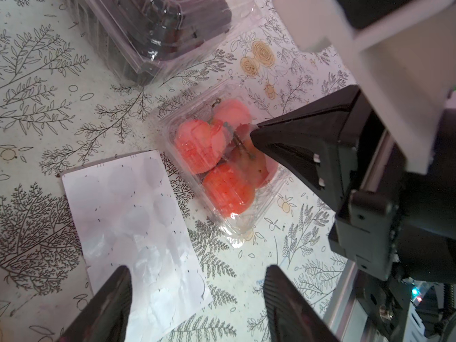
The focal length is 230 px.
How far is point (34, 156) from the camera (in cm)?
15.3
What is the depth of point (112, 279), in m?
0.083
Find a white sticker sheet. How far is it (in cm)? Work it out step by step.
Pixel: (128, 214)
Opposite edges: (86, 266), (187, 229)
Size in pixels = √((187 − 86)² + (266 − 229)²) = 108 px
Real size ≈ 7.2 cm
Distance from the camera = focal length × real size ÷ size in pixels = 230 × 7.2 ÷ 108 = 15.3 cm
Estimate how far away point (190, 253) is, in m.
0.178
